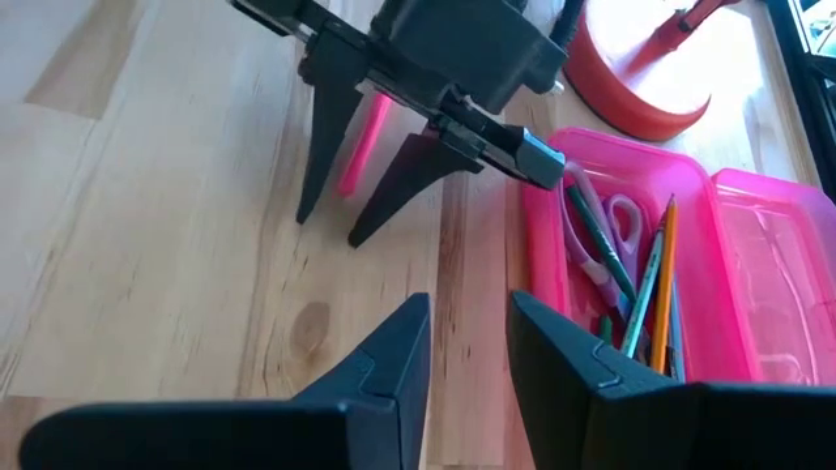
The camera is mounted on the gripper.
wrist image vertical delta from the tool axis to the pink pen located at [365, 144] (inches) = 0.8 up
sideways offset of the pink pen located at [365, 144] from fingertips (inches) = 1.8 left
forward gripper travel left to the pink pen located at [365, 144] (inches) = 5.9
